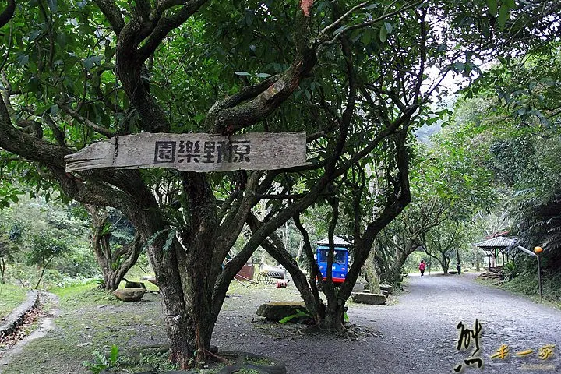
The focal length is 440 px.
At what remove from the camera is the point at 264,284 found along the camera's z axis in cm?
2008

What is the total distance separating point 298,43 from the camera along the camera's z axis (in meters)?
3.74

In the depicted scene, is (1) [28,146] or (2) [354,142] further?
(2) [354,142]

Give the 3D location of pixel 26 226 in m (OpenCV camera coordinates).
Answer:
(-9.65, 1.49, 16.36)

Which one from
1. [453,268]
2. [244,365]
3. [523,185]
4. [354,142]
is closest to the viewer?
[244,365]

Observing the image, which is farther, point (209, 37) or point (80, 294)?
point (80, 294)

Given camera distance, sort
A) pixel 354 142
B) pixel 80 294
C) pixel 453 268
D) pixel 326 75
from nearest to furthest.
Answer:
pixel 326 75 < pixel 354 142 < pixel 80 294 < pixel 453 268

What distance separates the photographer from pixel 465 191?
15564 millimetres

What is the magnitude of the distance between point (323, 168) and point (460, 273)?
3182 centimetres

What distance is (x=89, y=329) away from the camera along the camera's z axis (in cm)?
782

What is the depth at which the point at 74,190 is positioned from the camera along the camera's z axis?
466 cm

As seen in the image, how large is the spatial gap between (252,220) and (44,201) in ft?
57.3

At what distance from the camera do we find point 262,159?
349 centimetres

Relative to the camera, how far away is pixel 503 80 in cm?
678

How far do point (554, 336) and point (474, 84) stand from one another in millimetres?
4710

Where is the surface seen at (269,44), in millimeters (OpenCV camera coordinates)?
(-136, -1711, 5240)

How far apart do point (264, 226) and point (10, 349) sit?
4.37m

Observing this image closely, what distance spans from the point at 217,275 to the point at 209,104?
270 cm

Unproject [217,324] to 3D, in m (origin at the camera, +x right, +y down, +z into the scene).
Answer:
(-1.27, 2.78, 8.75)

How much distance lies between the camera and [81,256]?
19824 millimetres

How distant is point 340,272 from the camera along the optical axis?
17.6 metres

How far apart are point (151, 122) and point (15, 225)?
48.1 ft

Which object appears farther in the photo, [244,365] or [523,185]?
[523,185]
